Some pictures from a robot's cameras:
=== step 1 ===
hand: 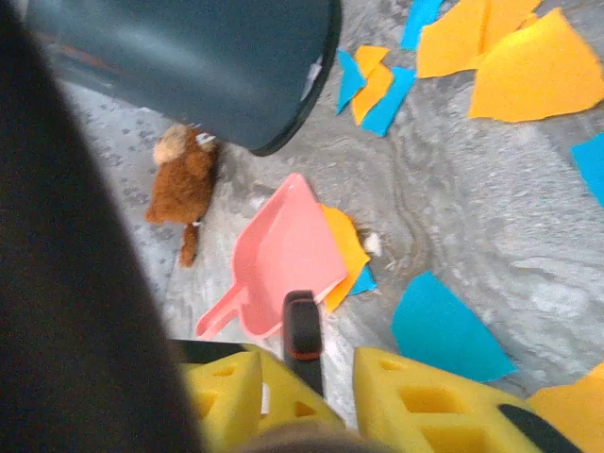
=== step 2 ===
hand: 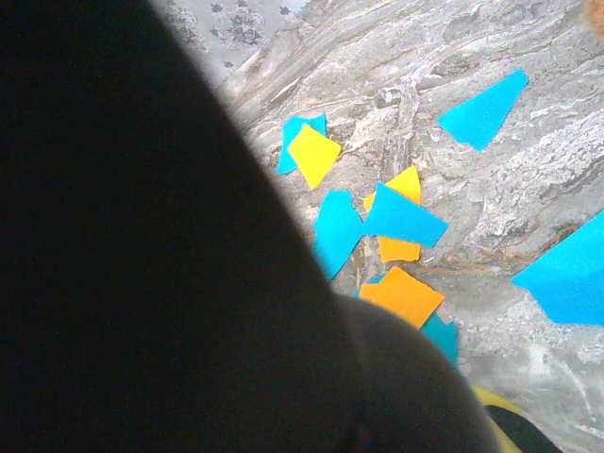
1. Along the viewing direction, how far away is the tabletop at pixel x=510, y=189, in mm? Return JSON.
{"result_mm": 251}
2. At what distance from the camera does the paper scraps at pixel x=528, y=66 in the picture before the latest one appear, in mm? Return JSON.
{"result_mm": 213}
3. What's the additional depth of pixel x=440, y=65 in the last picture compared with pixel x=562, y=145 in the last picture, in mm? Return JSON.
{"result_mm": 77}
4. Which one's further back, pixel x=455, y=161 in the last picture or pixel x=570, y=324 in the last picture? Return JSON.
{"result": "pixel x=455, y=161 in the last picture"}
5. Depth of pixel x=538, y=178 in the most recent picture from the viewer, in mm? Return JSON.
{"result_mm": 241}
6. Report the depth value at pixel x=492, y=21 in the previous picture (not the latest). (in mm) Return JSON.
{"result_mm": 241}
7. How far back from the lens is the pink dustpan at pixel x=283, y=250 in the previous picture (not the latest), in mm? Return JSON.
{"result_mm": 395}
